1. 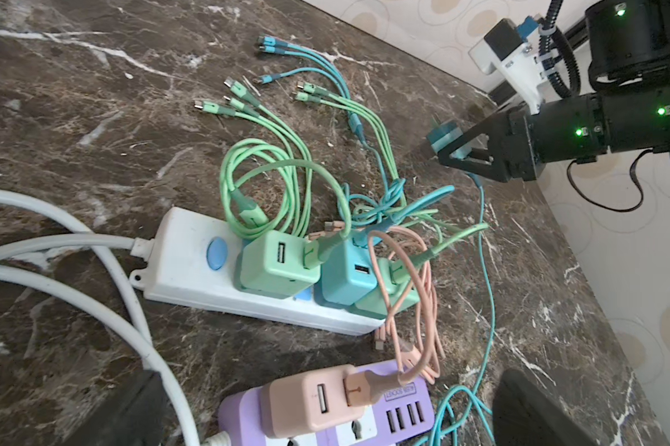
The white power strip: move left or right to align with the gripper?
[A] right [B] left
A
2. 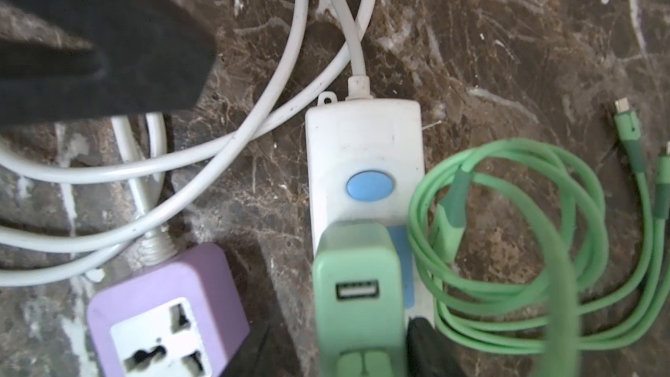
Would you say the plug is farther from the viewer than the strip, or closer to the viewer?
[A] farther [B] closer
B
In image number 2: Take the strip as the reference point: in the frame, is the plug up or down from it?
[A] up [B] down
B
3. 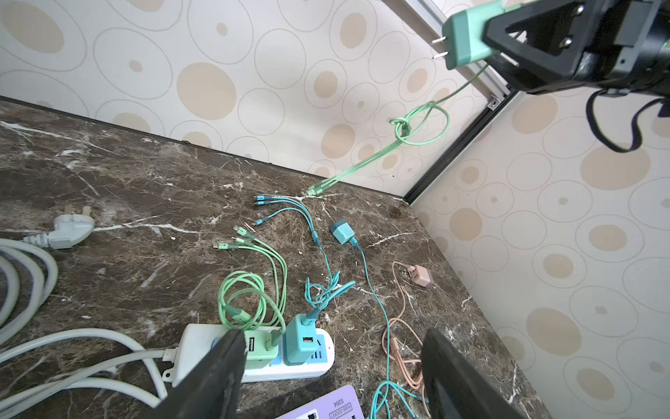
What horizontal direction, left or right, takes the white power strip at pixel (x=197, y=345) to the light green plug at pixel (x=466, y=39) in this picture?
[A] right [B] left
A
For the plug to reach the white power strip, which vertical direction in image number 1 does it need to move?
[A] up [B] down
A
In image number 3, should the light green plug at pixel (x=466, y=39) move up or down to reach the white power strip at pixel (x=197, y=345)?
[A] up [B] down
B
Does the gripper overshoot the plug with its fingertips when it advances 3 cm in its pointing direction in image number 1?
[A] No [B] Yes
A
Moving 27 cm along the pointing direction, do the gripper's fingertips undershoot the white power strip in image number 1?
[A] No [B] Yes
A
